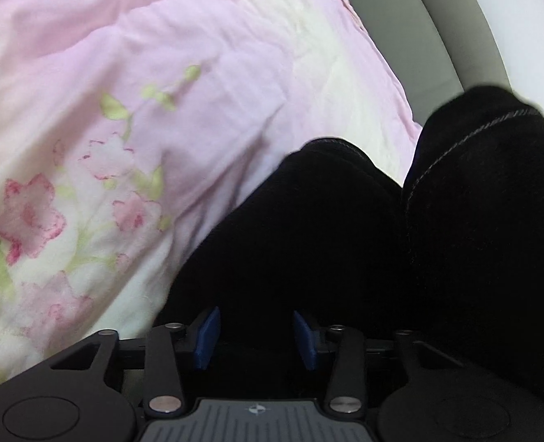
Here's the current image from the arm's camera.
Pixel (55, 247) lies at roughly 11.3 cm from the camera.
Pixel (36, 228) and pixel (363, 422) are 14.1 cm apart.
The depth at pixel (363, 422) is 5.4 cm.
Of pixel (407, 139) and pixel (313, 343), nearest the camera position is pixel (313, 343).
From the viewpoint of this photo, pixel (168, 183) is 16.8 cm away.
Measured from the camera, pixel (353, 100) is 45.8 cm away.
